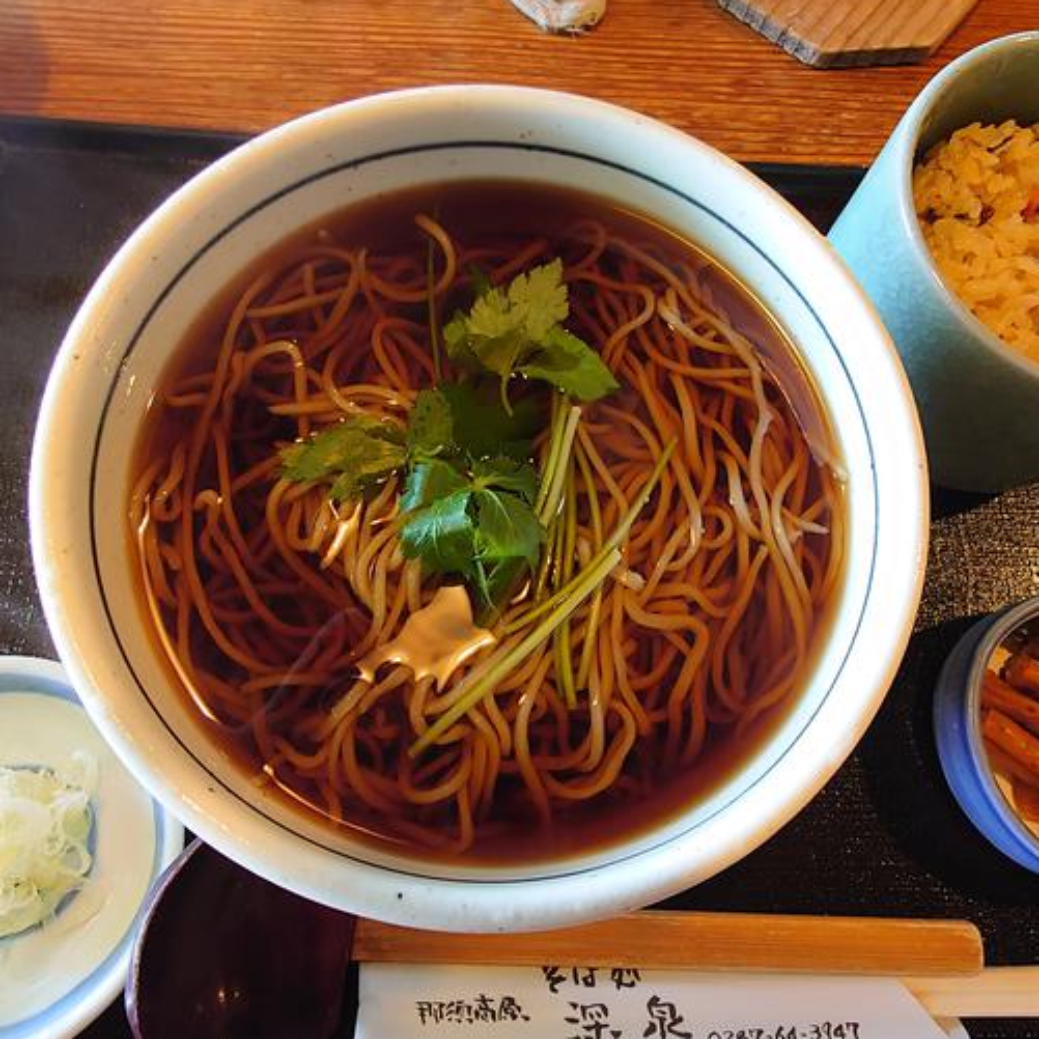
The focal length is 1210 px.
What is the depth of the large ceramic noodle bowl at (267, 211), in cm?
30.8
